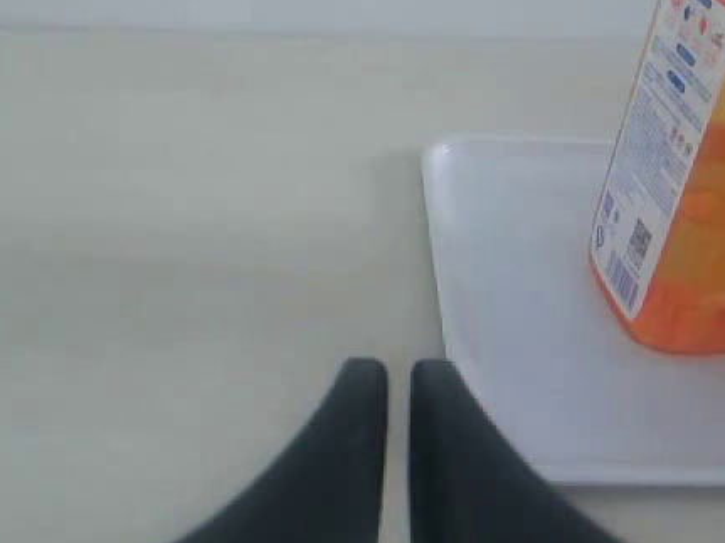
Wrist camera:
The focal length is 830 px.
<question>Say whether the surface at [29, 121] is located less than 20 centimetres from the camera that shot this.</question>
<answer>no</answer>
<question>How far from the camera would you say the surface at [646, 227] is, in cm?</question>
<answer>34.1</answer>
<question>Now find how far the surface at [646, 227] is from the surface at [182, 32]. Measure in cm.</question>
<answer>44.3</answer>
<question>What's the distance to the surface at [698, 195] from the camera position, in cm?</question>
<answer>31.2</answer>
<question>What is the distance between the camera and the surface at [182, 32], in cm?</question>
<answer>65.6</answer>
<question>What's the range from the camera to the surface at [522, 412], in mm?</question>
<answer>348</answer>
